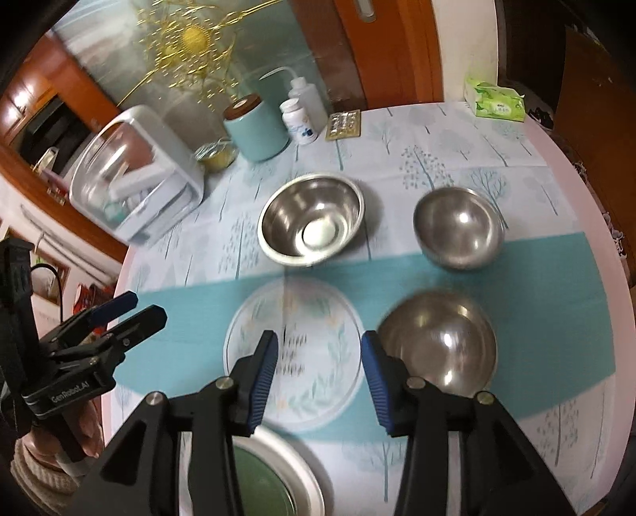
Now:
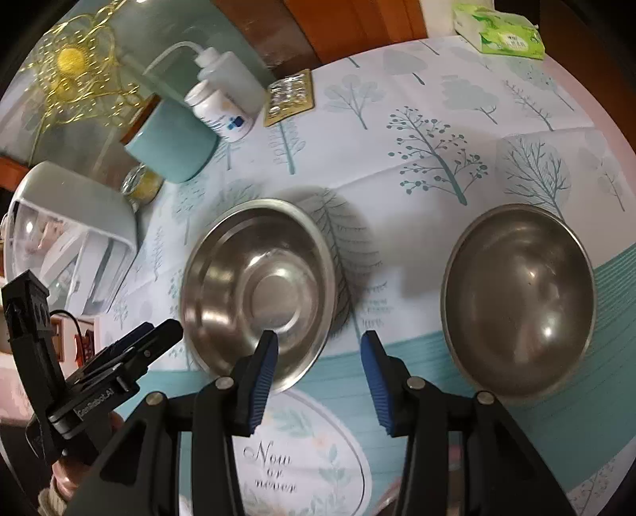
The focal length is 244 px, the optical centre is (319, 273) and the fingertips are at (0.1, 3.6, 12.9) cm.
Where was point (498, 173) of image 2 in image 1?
[460, 184]
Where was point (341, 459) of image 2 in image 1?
[346, 335]
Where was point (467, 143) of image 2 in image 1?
[445, 168]
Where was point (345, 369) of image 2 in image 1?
[358, 269]
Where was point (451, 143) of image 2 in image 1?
[435, 167]
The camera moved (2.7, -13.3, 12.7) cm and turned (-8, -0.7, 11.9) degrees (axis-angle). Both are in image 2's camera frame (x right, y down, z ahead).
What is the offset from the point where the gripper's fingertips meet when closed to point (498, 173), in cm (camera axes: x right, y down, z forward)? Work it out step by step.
In image 1: (460, 184)
Lens distortion: too large to triangulate
Depth ≈ 15.5 cm
Right of the camera ≈ 15.5 cm
Down from the camera ≈ -8.7 cm
Offset = (right, down, depth) - fingertips = (15.5, -8.7, 15.5) - (0.1, 3.6, 12.9) = (15.4, -12.3, 2.6) cm
Between the fingers? no
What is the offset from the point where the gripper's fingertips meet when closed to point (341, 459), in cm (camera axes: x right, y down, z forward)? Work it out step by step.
In image 1: (346, 335)
Lens distortion: too large to triangulate
Depth ≈ 16.1 cm
Right of the camera ≈ 1.9 cm
Down from the camera ≈ 15.8 cm
Offset = (right, down, depth) - fingertips = (1.9, 15.8, 16.1) - (0.1, 3.6, 12.9) = (1.8, 12.2, 3.2) cm
Between the fingers? no
